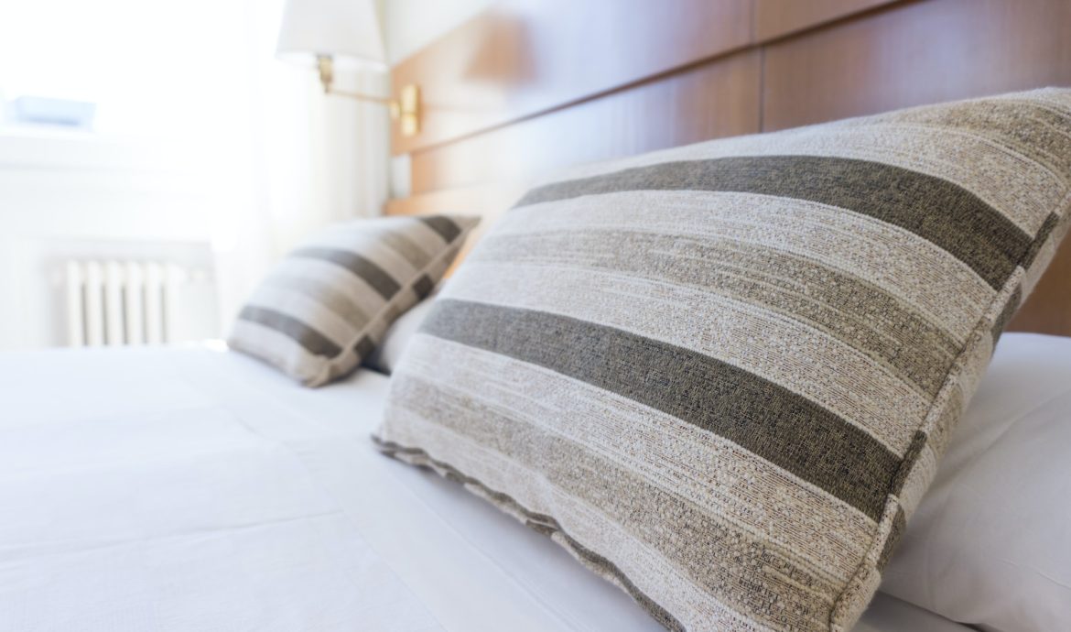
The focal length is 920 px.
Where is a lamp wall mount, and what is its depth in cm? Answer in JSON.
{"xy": [394, 106], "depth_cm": 189.7}
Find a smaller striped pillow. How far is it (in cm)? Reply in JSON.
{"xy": [345, 292], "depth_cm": 121.9}
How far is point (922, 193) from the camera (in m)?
0.605
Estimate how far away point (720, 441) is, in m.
0.578
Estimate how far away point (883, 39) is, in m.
0.923
